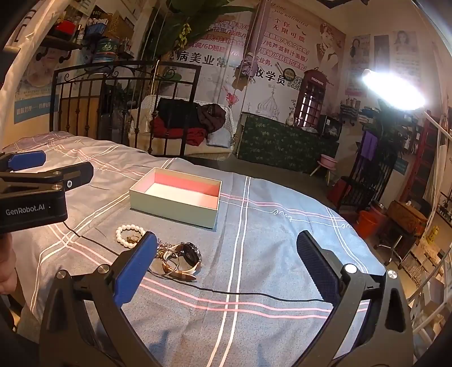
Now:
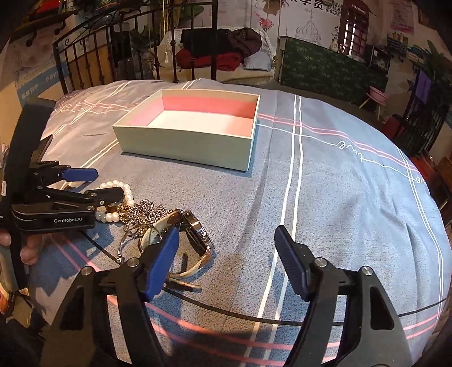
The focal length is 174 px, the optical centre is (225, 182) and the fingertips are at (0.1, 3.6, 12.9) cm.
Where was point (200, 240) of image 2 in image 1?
[196, 255]
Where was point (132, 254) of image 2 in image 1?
[154, 265]
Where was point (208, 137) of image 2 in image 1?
[189, 207]
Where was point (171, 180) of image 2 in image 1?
[170, 230]
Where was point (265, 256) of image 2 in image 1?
[227, 267]
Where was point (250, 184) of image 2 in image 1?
[215, 235]
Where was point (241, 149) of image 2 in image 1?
[210, 216]
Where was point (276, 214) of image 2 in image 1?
[231, 249]
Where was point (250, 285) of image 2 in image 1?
[221, 279]
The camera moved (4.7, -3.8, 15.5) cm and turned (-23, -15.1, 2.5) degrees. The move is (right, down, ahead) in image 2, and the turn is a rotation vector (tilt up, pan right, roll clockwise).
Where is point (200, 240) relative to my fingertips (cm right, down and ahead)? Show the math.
Same point in image 1: (196, 255)
Lens distortion: too large to triangulate
Estimated depth ≈ 12.6 cm
Right of the camera ≈ -1.9 cm
Down from the camera ≈ 4.4 cm
From the fingertips = (right, down, depth) - fingertips = (-1.9, 4.4, 12.6) - (0.1, 3.6, 12.9) = (-2.0, 0.8, -0.3) cm
Between the fingers? yes
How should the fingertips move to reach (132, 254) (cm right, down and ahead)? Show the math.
Same point in image 1: (154, 265)
Lens distortion: noticeable, but triangulation still works here
With the camera's turn undone = (154, 265) rotated by (23, 15.1, -2.5) degrees = (210, 188)
Shift in x = 210 - 132 = 78 px
Pixels from centre = 210 - 225 = -15 px
Depth = (focal length · move right - pixels from centre · move ahead) / shift = (174 · 4.7 - (-15) · 15.5) / 78 = (817.8 - (-232.5)) / 78 = 1050.3 / 78 = 13.5 cm
Right of the camera ≈ -8.6 cm
Down from the camera ≈ 6.7 cm
From the fingertips = (right, down, depth) - fingertips = (-8.6, 6.7, 13.5) - (0.1, 3.6, 12.9) = (-8.7, 3.1, 0.6) cm
Between the fingers? no
